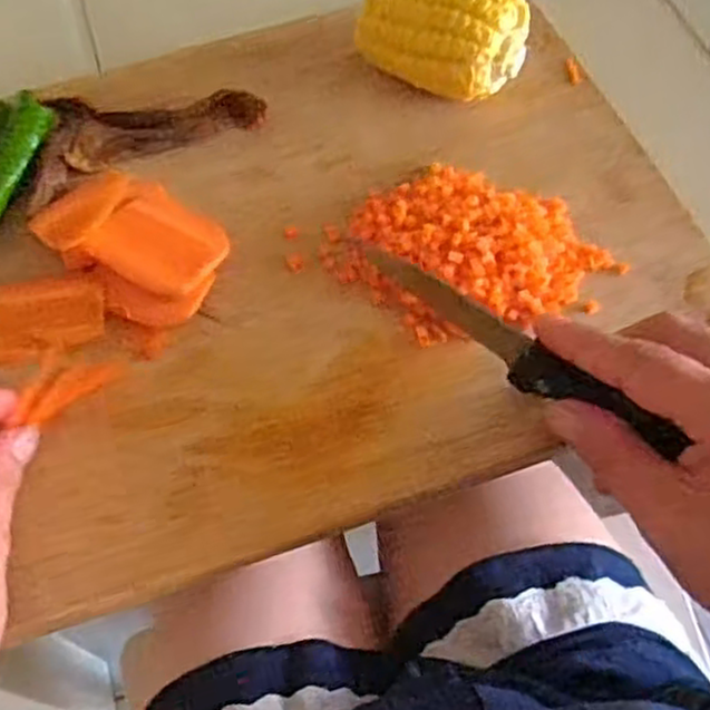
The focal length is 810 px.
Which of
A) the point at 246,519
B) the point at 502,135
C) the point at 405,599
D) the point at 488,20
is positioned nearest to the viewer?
the point at 246,519

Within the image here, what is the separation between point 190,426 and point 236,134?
0.477 ft

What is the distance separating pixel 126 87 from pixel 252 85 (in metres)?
0.060

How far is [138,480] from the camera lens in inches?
11.59

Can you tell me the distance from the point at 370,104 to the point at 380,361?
5.30 inches

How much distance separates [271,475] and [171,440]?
0.131ft

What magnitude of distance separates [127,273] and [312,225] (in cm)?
8.0

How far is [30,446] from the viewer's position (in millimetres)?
285

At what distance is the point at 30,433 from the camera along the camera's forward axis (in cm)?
28.7

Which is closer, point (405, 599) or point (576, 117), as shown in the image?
point (576, 117)

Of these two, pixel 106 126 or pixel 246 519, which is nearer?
pixel 246 519

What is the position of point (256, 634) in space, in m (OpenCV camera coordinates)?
(-0.062, 0.177, 0.509)

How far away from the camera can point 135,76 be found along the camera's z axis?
38.7cm

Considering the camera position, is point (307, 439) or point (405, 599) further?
point (405, 599)

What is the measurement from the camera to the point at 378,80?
0.385 meters

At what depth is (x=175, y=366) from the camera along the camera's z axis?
12.43 inches

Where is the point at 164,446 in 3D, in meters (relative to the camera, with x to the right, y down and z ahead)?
(-0.072, 0.034, 0.301)

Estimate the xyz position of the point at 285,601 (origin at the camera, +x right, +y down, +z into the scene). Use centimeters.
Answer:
(-4.5, 16.0, 52.3)

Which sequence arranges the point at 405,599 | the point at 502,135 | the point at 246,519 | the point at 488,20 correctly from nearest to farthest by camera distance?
the point at 246,519, the point at 488,20, the point at 502,135, the point at 405,599

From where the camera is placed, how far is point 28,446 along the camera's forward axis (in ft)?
0.931

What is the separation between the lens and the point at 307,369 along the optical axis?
31.8 centimetres

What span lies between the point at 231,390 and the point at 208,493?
0.135 ft

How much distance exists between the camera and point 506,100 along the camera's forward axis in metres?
0.386
